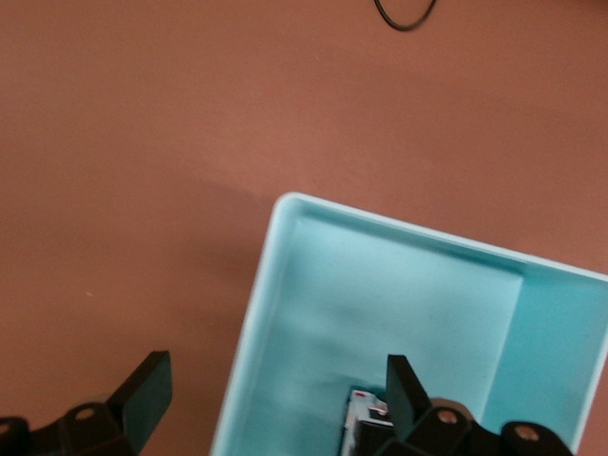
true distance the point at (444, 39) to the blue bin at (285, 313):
30 centimetres
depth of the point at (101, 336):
36 centimetres
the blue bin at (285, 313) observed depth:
35 centimetres
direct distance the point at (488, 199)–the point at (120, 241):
36 centimetres
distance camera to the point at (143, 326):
36 centimetres
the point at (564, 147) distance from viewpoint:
34 centimetres
